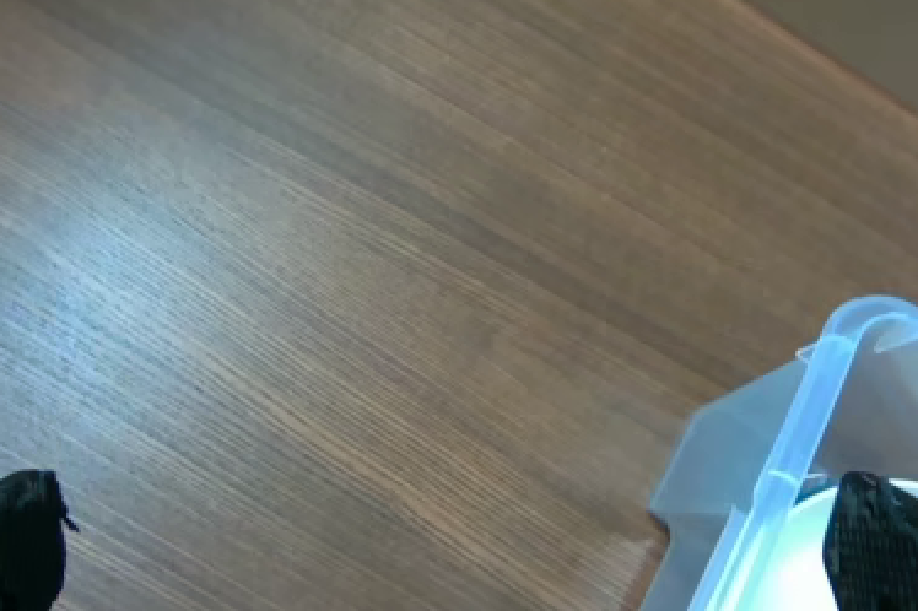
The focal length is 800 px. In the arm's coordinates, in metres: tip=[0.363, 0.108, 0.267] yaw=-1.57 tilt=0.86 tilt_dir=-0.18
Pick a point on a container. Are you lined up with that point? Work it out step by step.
Container: pixel (894, 403)
Spot straight below the gripper: (319, 538)
Error right in the image ≈ 0.228 m
Error up in the image ≈ 0.054 m
Image right, in the arm's axes = (cos(yaw), sin(yaw)) = (cos(-1.57), sin(-1.57)) = (0.001, -1.000)
Image up, in the arm's axes = (-sin(yaw), cos(yaw)) = (1.000, 0.001)
Move = error right × image right + error up × image up = 0.228 × (0.001, -1.000) + 0.054 × (1.000, 0.001) = (0.054, -0.228) m
Goal = tip + move = (0.363, 0.108) + (0.054, -0.228) = (0.417, -0.120) m
Distance to move = √(0.054² + (-0.228)²) = 0.234 m
Lined up (within 0.02 m)? 0.234 ≥ 0.02, so no
